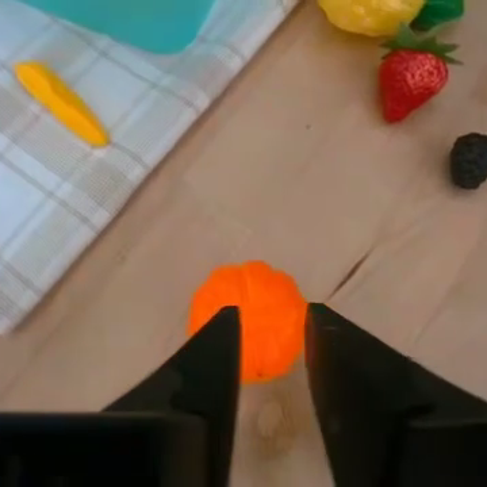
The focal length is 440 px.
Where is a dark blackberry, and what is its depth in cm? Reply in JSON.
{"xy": [478, 160], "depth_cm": 20.9}
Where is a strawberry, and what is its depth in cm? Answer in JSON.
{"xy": [410, 77], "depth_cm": 21.3}
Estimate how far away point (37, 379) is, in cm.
19.0
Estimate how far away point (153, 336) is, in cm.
19.7
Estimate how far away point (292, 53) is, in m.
0.238
